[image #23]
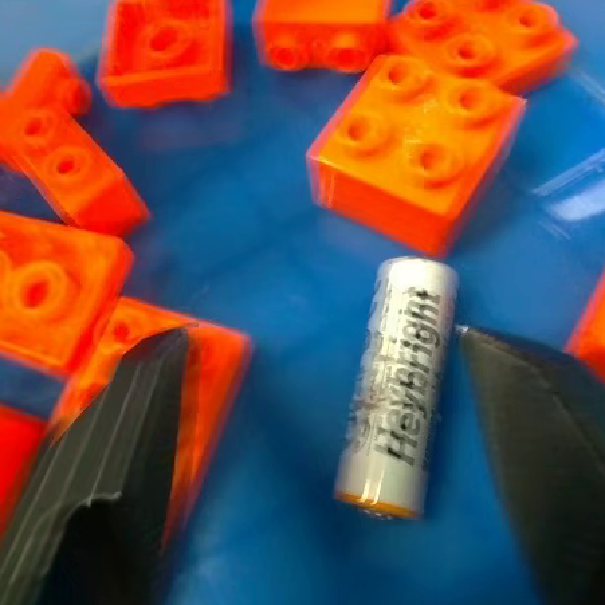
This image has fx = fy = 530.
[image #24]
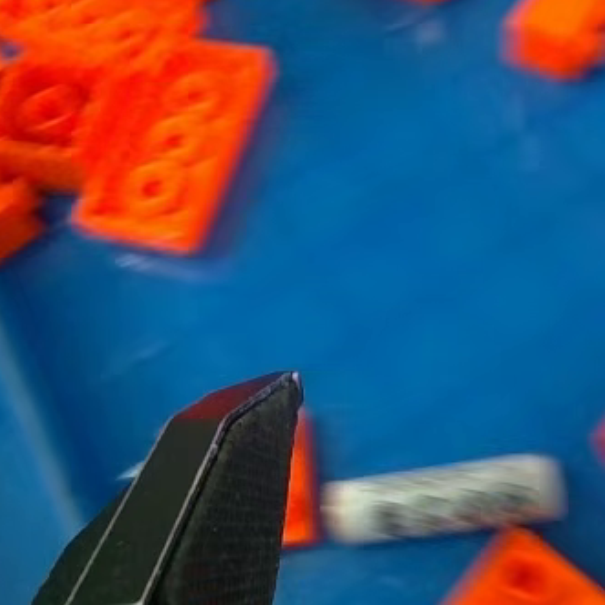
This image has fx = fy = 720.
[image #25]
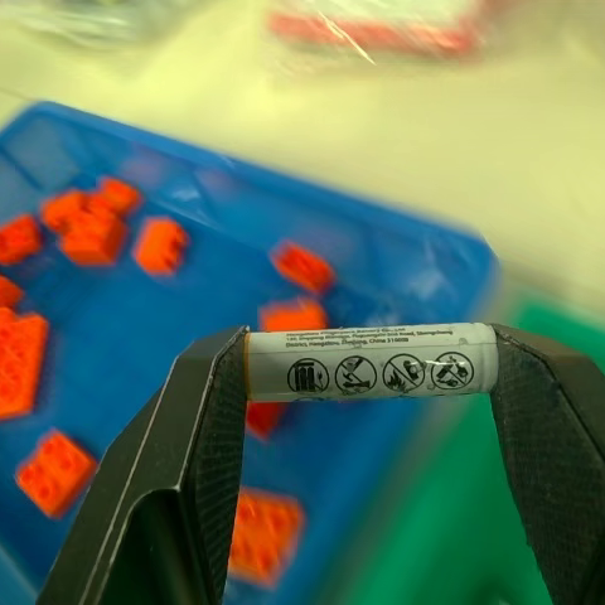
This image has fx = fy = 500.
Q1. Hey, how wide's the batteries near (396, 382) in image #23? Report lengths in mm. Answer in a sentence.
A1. It's about 15 millimeters across.

